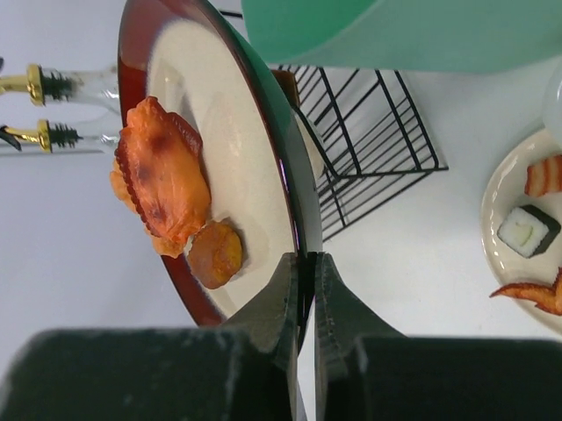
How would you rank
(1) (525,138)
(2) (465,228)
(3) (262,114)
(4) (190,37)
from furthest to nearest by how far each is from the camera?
1. (2) (465,228)
2. (1) (525,138)
3. (4) (190,37)
4. (3) (262,114)

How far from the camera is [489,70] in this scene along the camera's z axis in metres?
0.346

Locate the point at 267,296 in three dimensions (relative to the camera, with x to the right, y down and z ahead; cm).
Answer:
(-0.3, 2.2, 9.7)

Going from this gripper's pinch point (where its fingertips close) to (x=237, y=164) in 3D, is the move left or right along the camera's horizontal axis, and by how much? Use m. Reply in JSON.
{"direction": "left", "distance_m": 0.030}

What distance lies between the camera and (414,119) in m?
0.478

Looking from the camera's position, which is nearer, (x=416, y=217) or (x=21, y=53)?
(x=416, y=217)

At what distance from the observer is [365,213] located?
0.581m

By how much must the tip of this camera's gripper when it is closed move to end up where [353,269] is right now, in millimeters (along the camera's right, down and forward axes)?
(112, 80, 479)

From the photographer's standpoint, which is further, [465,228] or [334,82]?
[334,82]

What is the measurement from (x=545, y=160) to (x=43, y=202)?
84.6 centimetres

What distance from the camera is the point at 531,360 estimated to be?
31 mm

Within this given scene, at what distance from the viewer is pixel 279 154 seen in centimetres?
11.8

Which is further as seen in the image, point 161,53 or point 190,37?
point 161,53

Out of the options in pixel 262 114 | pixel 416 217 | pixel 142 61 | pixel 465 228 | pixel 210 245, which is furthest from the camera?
pixel 416 217

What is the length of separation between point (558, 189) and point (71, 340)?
1.308 ft

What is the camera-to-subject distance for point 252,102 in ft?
0.497

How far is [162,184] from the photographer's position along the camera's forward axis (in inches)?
7.75

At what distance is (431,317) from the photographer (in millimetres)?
494

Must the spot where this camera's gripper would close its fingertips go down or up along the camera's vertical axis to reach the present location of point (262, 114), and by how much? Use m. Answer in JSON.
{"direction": "up", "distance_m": 0.049}

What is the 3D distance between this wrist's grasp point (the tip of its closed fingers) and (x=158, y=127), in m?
0.102

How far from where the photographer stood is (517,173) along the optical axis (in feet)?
1.197

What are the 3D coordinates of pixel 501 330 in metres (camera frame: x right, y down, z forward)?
(0.250, 0.136, 0.406)

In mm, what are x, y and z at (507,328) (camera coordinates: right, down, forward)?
(253, 132, 399)

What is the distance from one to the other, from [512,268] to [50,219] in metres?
0.805

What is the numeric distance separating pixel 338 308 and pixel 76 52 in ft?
2.559

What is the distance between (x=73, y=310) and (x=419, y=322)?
25.09 inches

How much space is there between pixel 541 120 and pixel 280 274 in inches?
14.06
